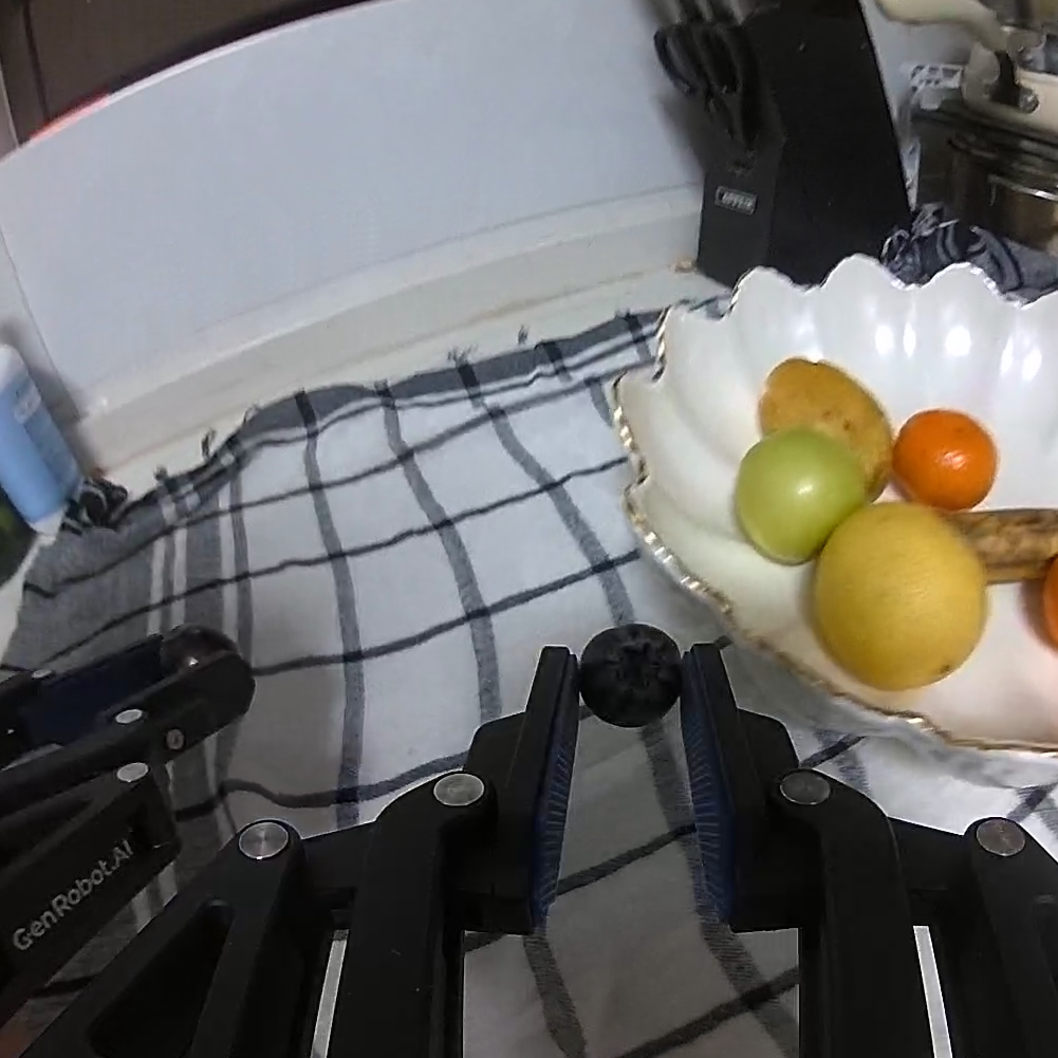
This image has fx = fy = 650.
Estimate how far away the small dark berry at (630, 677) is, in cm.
13.3
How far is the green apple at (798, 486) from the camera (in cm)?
23.6
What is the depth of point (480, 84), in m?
0.375
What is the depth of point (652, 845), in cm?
17.5
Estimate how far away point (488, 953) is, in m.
0.151
